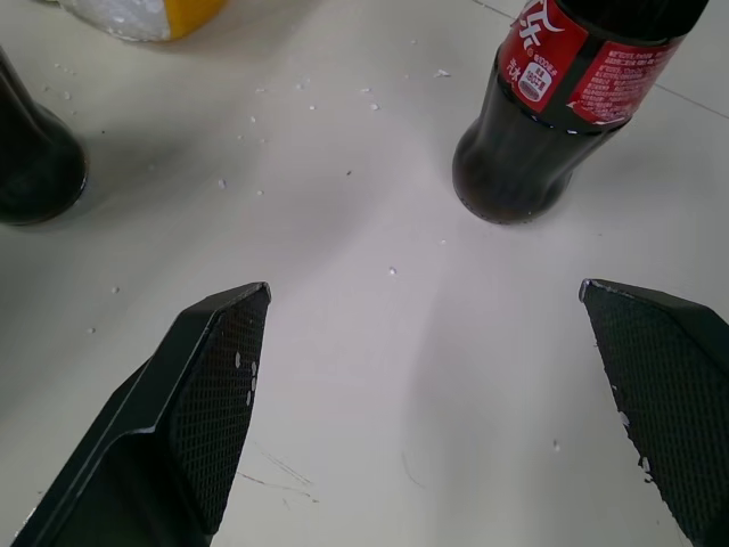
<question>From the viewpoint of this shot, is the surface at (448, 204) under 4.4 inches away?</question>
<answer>No.</answer>
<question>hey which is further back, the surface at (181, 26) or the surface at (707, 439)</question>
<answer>The surface at (181, 26).</answer>
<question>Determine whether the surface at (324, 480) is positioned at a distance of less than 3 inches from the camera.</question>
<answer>No.</answer>
